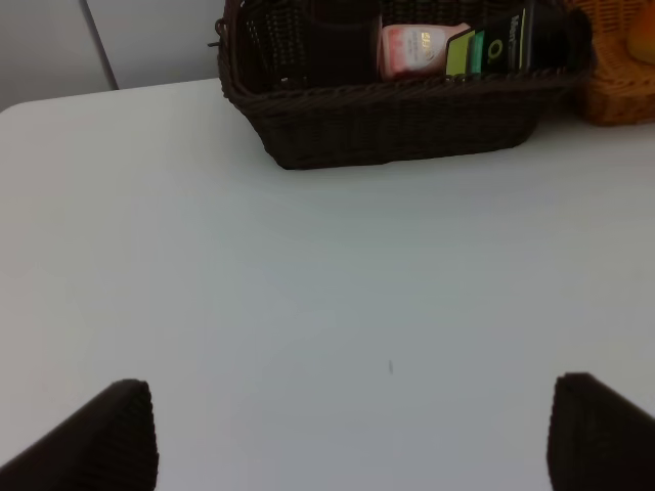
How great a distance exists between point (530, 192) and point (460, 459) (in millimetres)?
207

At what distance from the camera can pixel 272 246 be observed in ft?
1.375

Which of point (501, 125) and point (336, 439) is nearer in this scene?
point (336, 439)

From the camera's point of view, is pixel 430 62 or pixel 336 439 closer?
pixel 336 439

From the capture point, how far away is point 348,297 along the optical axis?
0.390 meters

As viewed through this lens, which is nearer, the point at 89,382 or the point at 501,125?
the point at 89,382

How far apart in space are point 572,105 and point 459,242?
179mm

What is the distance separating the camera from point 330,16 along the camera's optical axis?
0.470 meters

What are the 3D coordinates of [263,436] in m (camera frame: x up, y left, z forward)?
(-0.103, 0.033, 0.332)

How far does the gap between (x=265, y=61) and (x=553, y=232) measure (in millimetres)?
268

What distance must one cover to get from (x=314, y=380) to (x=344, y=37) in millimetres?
254

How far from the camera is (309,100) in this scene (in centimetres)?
39.6

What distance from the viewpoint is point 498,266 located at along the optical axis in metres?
0.403

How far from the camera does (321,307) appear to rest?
0.385 meters

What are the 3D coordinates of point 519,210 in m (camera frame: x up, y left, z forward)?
(0.022, -0.134, 0.435)

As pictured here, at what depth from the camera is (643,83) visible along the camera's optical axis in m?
0.451

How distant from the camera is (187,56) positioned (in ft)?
1.882

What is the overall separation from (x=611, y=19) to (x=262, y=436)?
494 mm

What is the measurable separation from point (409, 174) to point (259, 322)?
16.5cm

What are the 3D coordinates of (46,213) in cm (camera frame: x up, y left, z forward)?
(2.0, 19.8, 44.5)

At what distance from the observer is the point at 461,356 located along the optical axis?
36.1cm
